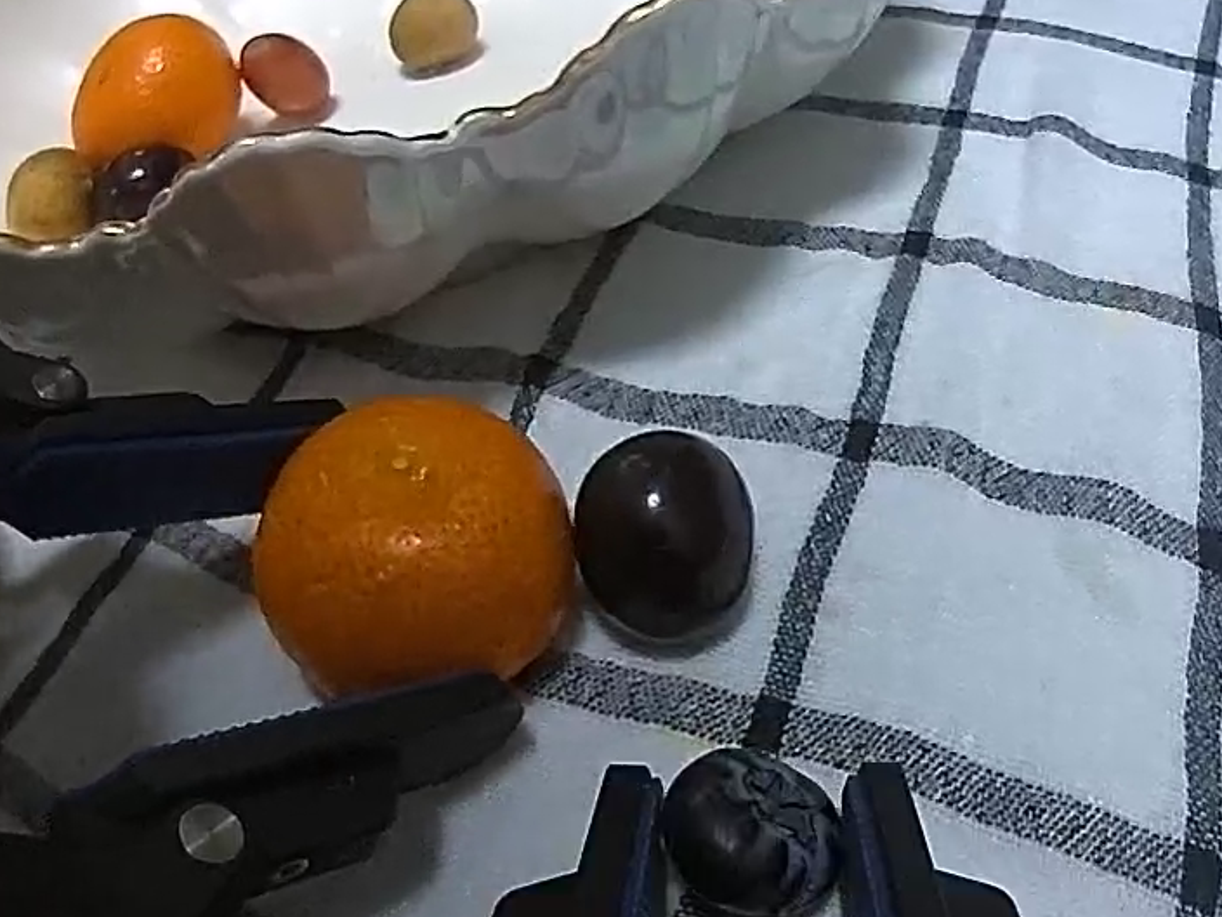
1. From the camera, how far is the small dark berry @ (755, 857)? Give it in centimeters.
11.2cm.
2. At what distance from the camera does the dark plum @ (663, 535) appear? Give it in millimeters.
140mm.
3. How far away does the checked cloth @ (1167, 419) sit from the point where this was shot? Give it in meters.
0.169m.
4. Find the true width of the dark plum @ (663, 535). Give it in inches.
1.0in.
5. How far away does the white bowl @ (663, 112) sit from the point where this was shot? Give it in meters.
0.154m.
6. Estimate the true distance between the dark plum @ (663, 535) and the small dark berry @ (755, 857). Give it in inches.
1.8in.
